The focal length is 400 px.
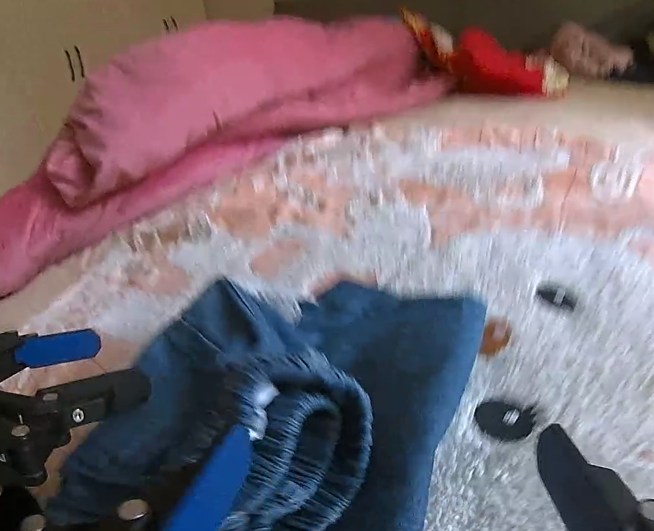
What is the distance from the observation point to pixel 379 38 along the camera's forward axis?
0.91m

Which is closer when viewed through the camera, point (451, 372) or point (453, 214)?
point (451, 372)

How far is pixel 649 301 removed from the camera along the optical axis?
203 mm

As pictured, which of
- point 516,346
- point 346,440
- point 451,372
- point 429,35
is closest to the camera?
point 346,440

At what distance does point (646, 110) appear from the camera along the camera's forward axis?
75.0cm

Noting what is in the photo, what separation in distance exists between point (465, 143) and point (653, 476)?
50.6cm

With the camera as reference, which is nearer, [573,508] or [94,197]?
[573,508]

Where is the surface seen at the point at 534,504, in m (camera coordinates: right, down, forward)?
(0.085, 0.099, 0.125)

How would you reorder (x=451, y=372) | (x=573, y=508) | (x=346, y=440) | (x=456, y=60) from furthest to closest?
(x=456, y=60) → (x=451, y=372) → (x=346, y=440) → (x=573, y=508)

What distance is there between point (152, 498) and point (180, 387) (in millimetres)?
118

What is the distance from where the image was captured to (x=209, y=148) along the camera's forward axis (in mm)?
673

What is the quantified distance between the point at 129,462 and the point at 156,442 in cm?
1.7

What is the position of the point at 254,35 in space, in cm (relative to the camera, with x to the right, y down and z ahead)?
(-14.4, -41.4, 61.4)

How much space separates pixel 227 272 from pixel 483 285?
0.22 metres

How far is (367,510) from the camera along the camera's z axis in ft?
0.43

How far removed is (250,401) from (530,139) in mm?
556

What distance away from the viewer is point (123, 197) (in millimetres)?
609

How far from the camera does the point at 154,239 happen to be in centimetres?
47.5

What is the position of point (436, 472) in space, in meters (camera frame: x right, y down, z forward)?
(0.047, 0.092, 0.153)

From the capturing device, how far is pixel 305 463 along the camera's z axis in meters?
0.14

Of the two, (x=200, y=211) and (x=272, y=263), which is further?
(x=200, y=211)

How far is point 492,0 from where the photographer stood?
1500 mm

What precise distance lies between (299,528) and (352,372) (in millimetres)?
79
